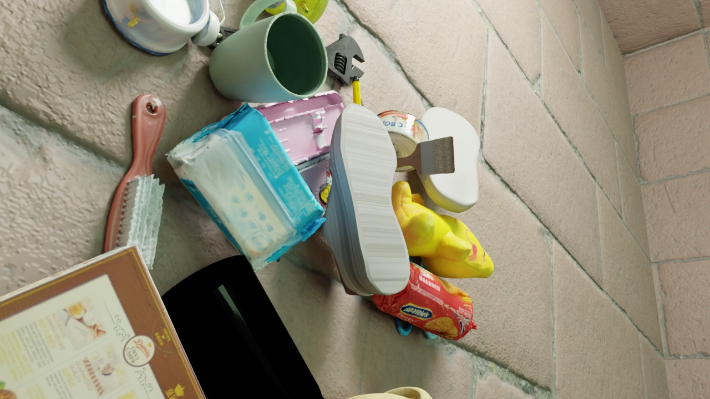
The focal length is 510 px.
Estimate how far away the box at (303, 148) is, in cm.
59.8
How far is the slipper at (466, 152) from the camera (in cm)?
81.7
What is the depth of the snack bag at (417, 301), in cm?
68.3
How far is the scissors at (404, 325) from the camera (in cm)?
74.0
